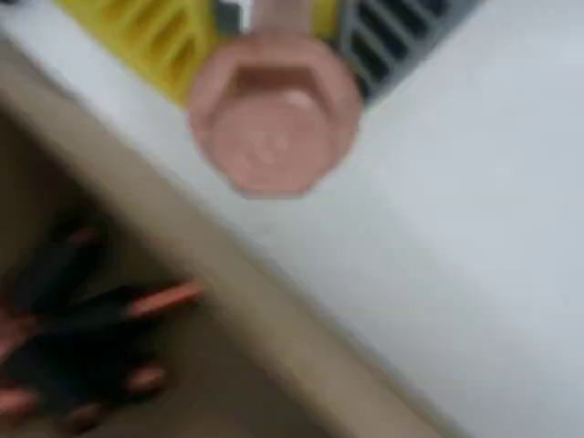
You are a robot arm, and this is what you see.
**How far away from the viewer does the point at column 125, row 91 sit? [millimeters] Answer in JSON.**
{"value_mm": 233}

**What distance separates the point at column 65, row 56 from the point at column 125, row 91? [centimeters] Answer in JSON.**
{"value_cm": 3.5}

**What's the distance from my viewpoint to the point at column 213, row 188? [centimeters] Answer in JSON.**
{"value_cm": 24.7}

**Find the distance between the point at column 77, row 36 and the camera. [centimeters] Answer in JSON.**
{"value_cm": 22.6}

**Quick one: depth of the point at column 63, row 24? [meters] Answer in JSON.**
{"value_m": 0.224}

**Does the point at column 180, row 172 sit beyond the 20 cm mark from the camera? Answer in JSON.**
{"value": true}

